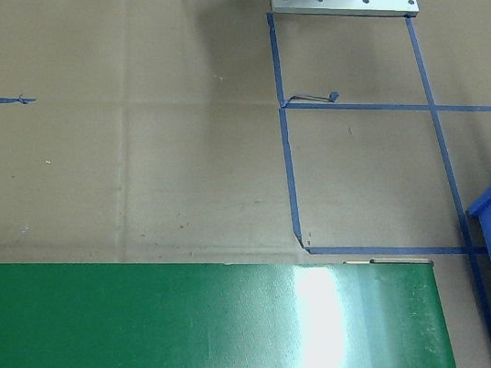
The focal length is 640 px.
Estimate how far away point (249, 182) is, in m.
0.913
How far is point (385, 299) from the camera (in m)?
0.767
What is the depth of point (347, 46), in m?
1.050
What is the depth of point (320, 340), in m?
0.742
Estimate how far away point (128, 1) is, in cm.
107.8
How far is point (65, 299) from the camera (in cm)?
74.8
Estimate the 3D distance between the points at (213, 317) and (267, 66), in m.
0.447
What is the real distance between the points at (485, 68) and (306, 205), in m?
0.407
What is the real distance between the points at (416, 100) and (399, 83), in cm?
4.1
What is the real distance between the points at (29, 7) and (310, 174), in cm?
53.1
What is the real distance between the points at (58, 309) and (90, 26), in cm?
49.0
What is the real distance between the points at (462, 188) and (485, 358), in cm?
24.3
